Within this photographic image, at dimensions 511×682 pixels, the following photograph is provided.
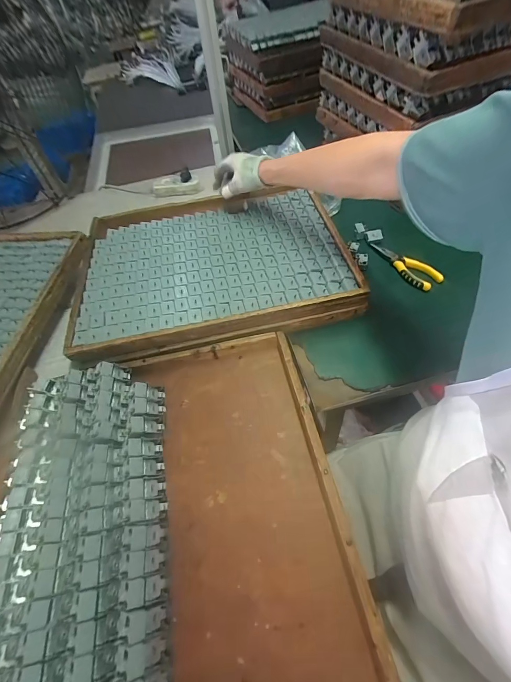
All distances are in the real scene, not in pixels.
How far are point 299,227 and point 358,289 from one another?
19.8 cm

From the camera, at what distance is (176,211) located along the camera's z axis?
0.703 meters

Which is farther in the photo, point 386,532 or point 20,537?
point 386,532

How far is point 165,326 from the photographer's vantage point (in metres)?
0.508

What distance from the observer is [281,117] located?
1.147m

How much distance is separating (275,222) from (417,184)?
1.147 feet

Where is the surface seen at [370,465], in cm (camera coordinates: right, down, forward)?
(16.5, 17.9, 45.5)

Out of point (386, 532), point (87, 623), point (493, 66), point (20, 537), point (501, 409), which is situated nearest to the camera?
point (501, 409)

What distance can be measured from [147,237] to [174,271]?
0.416ft

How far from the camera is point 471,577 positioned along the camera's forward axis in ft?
0.840

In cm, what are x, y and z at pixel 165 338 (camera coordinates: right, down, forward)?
(-14.3, -0.4, 50.5)

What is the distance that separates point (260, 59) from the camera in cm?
102.4

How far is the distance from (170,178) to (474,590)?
0.949m

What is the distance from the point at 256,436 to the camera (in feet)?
1.490

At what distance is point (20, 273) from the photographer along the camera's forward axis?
0.596 metres

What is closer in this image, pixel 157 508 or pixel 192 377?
pixel 157 508

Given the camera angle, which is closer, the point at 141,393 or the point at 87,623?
the point at 87,623

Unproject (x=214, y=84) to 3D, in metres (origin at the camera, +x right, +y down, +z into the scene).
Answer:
(-0.111, -0.705, 0.869)

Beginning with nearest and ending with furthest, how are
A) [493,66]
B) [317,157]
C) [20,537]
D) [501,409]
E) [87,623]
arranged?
[501,409], [87,623], [20,537], [317,157], [493,66]

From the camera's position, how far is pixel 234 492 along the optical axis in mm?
412

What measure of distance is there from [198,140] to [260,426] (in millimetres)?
1134

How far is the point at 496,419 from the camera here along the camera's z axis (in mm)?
238

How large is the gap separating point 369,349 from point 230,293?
250 millimetres
